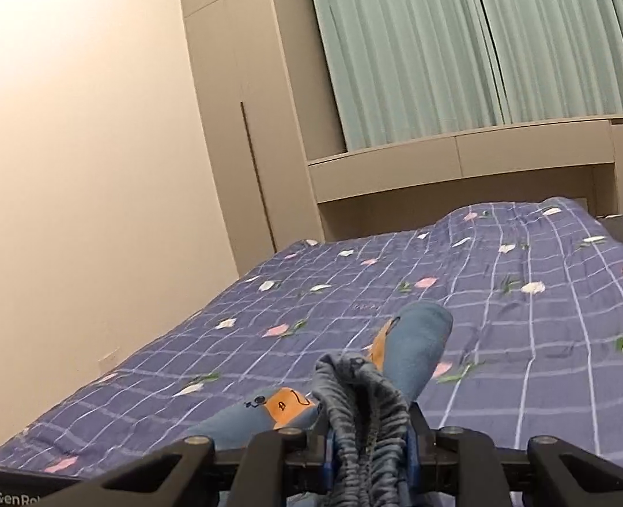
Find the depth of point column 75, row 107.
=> approx. 5ft
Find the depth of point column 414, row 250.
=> approx. 4ft
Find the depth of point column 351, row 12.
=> approx. 7ft
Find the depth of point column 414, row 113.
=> approx. 7ft
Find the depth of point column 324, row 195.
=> approx. 7ft
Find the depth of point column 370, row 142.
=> approx. 8ft
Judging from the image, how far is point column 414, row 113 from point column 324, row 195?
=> approx. 2ft
